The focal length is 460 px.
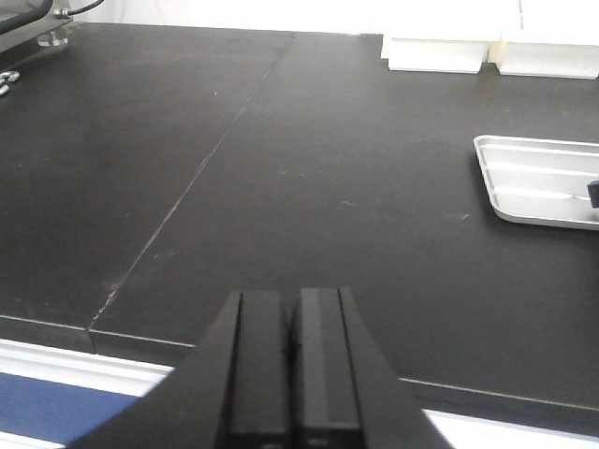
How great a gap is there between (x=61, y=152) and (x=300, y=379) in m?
0.49

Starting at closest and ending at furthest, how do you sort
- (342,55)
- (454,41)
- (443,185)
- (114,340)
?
(114,340) < (443,185) < (454,41) < (342,55)

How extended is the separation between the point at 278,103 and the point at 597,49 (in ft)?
1.41

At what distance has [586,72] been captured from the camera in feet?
2.11

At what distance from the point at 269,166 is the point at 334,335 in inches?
14.83

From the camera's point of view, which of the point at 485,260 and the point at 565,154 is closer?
the point at 485,260

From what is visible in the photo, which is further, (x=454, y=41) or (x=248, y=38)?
(x=248, y=38)

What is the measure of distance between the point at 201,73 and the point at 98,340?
48.4 cm

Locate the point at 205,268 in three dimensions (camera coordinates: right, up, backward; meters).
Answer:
(-0.062, -0.048, -0.344)

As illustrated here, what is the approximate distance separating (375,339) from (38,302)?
22.9 cm

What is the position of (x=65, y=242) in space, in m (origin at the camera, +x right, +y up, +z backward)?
(-0.178, -0.031, -0.372)

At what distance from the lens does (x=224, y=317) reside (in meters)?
0.10

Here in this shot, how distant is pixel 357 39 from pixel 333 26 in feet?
0.24

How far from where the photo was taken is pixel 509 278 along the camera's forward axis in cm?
33.0

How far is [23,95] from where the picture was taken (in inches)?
25.00

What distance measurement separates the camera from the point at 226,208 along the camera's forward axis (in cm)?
40.6

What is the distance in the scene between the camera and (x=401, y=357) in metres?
0.28

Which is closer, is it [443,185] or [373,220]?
[373,220]

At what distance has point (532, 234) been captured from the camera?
1.211ft

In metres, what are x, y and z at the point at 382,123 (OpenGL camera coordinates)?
(0.109, 0.094, -0.542)

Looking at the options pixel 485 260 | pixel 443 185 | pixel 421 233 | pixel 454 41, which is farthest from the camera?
pixel 454 41

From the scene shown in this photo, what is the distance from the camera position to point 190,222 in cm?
39.0

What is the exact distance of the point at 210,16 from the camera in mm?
916
